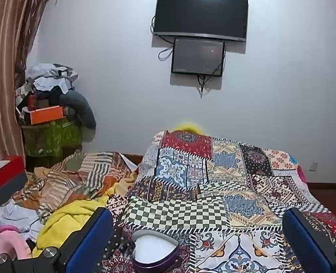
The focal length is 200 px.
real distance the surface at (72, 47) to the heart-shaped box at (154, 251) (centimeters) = 194
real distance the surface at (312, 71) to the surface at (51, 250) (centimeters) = 195
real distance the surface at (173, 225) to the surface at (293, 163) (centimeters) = 77
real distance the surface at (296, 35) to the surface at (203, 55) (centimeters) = 86
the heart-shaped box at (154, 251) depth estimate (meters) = 0.35
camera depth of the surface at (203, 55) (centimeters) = 146
